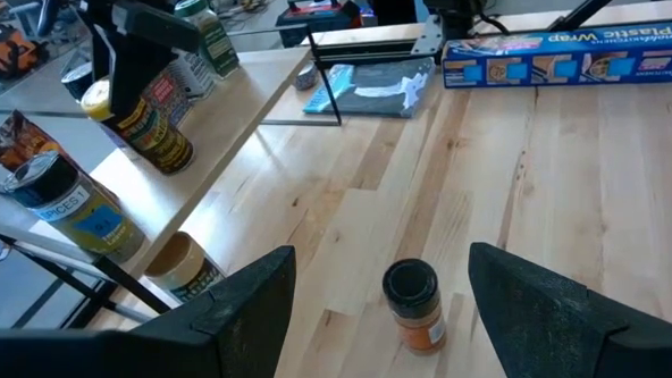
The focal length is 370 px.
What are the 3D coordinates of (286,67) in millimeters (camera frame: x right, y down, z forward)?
(-69, -171, 522)

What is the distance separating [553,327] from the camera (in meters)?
0.066

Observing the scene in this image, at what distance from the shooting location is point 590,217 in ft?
1.298

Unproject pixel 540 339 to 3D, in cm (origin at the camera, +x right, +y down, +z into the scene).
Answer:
(4.0, 2.9, 7.0)

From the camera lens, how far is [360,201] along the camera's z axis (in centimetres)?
50.9

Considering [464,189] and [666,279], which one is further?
[464,189]

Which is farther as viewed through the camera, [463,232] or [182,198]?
[463,232]

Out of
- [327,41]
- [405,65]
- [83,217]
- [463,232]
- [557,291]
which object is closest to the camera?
[557,291]

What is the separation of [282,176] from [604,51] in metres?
0.499

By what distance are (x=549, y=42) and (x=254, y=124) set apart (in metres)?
0.449

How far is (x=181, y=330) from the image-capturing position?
0.061 m

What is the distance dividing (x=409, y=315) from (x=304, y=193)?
0.297m

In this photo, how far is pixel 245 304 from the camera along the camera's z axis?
0.238 feet

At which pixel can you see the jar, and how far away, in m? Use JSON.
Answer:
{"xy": [147, 125], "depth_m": 0.367}

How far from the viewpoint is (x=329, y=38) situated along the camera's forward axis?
0.882 metres

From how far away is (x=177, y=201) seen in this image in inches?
14.87

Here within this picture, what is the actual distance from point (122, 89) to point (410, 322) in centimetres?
31.8

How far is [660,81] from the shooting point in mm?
501

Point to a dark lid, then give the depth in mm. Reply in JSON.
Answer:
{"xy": [413, 304], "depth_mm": 281}
